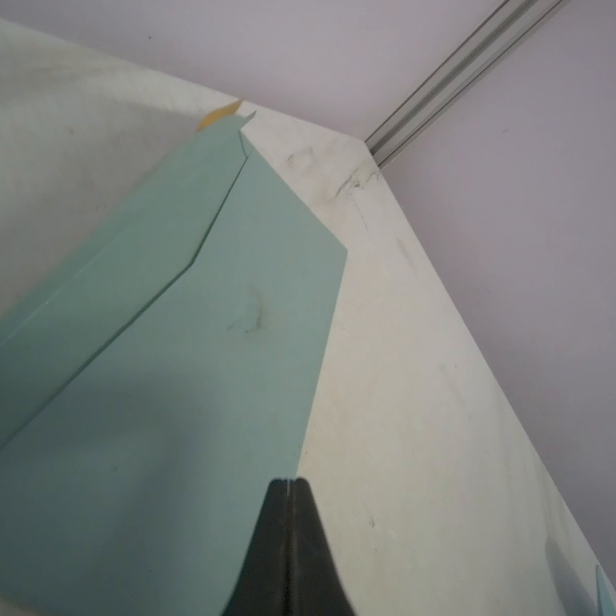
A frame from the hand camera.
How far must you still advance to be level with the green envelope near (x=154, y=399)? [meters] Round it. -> 0.03
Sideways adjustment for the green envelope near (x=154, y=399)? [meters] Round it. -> left by 0.05
